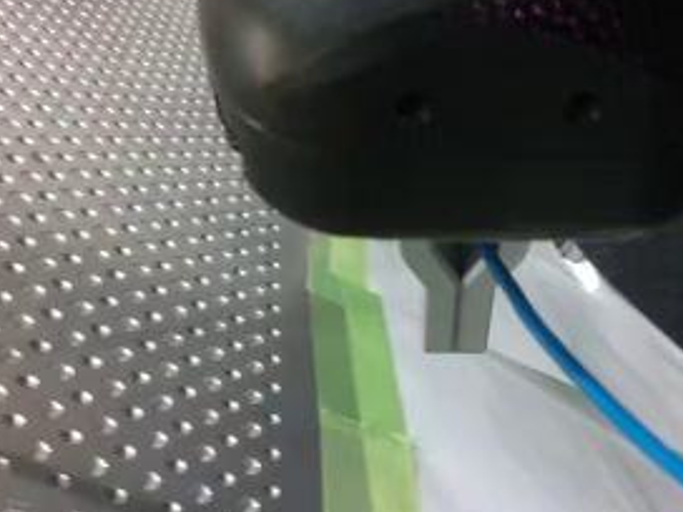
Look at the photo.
Q: From where this photo was taken, how far away is the white sheet near (513, 468), in millimetres?
A: Around 410 mm.
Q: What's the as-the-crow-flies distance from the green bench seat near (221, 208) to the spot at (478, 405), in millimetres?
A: No green bench seat in view.
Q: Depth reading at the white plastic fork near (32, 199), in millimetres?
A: Can't see any white plastic fork.
